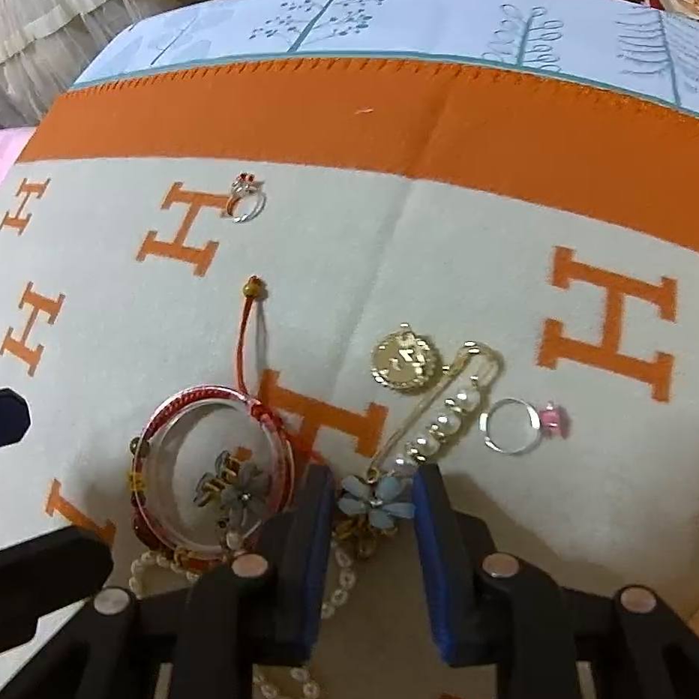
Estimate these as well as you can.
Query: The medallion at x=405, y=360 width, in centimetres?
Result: 2.1 centimetres
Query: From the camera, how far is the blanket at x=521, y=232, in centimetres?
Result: 15.0 centimetres
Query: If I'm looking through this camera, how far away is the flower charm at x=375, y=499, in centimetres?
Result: 12.9 centimetres
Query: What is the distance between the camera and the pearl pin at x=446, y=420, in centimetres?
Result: 13.5 centimetres
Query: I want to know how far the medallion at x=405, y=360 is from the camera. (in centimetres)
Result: 14.3 centimetres
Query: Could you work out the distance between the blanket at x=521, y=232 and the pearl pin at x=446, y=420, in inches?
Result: 2.8 inches
